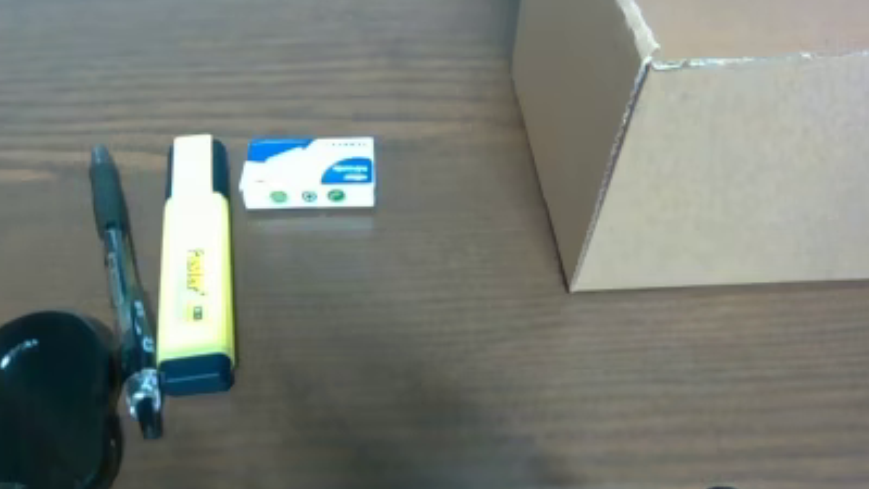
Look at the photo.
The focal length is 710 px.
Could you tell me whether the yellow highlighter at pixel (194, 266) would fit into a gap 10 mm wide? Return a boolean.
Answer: False
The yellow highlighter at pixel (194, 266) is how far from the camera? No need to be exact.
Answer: About 252 mm.
